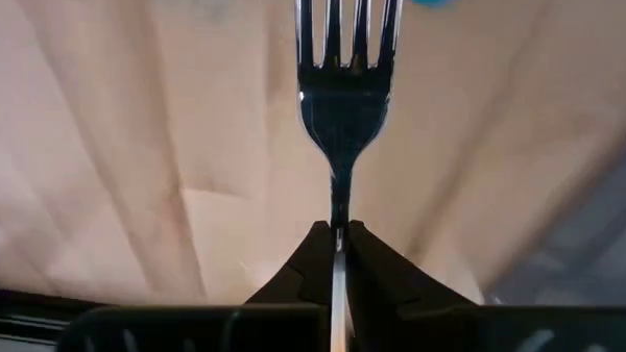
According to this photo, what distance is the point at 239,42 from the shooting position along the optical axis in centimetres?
12.6

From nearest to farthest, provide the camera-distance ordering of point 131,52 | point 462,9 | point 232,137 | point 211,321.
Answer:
point 211,321
point 462,9
point 131,52
point 232,137

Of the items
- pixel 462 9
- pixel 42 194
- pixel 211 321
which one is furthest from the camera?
pixel 42 194

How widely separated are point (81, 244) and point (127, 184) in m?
0.093

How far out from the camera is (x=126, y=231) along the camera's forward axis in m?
0.223

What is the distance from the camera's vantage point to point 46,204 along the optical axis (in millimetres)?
213

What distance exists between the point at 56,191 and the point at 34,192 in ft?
0.056

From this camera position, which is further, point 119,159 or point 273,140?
point 119,159

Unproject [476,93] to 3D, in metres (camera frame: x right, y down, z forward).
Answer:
(0.062, -0.032, 0.129)

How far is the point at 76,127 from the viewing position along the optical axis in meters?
0.164

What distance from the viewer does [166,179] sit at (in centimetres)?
18.2

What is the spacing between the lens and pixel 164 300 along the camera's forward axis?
28.3 centimetres

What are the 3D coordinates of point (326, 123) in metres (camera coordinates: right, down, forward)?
(0.004, -0.015, 0.096)

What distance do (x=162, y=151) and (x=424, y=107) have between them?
12.5cm

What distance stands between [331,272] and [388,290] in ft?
0.041

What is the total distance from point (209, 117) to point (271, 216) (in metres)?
0.068

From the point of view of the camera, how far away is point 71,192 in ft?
0.662

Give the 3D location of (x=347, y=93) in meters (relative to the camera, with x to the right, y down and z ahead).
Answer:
(0.010, -0.023, 0.094)

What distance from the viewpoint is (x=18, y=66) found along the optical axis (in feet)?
0.474

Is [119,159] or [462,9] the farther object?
[119,159]

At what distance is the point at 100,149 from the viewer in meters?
0.173

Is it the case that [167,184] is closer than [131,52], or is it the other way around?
[131,52]

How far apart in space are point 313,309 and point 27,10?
16.2 cm
